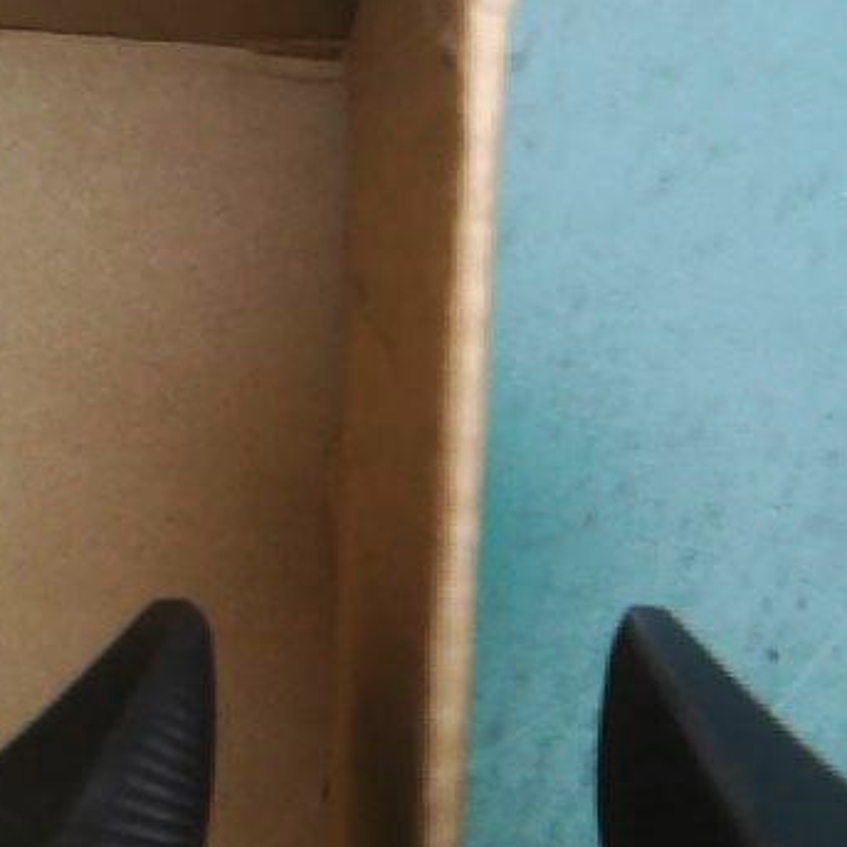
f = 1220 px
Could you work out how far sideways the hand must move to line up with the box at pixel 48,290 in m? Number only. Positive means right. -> -0.055
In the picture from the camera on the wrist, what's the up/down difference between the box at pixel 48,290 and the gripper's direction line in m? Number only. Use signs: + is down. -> -0.018
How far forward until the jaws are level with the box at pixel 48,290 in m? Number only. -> 0.077
